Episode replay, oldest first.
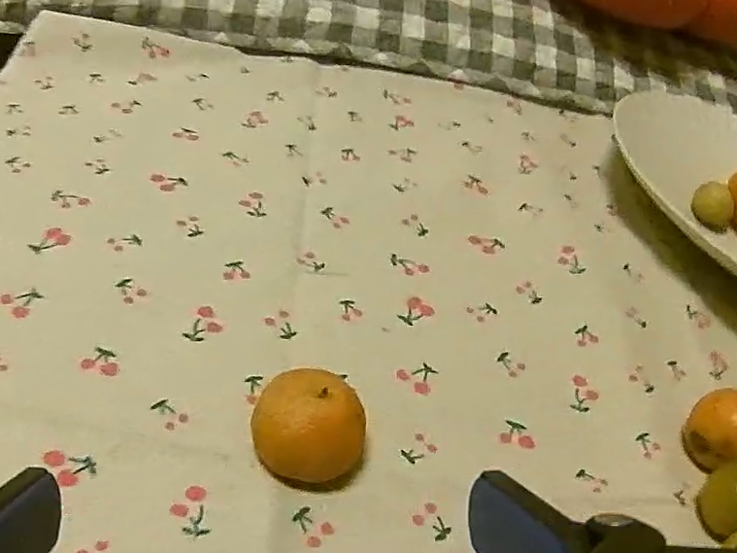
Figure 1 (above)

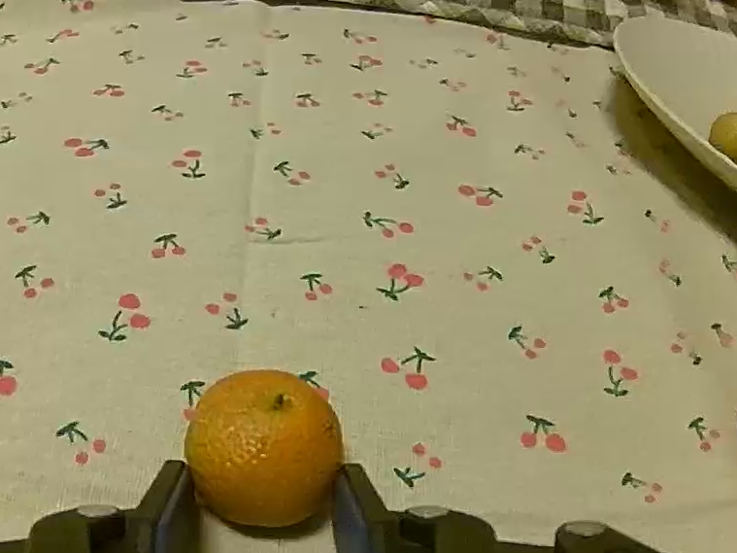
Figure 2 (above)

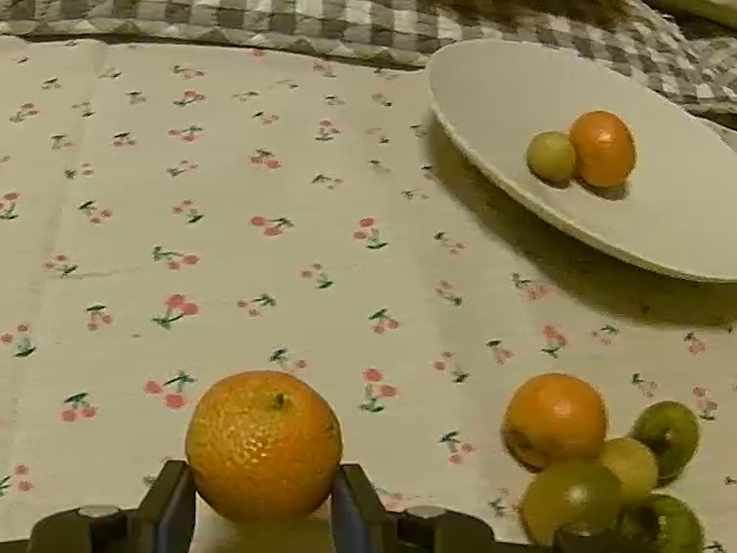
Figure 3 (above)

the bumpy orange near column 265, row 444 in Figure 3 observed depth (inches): 5.6
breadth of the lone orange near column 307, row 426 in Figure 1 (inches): 1.4
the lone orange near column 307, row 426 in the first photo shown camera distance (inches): 8.4
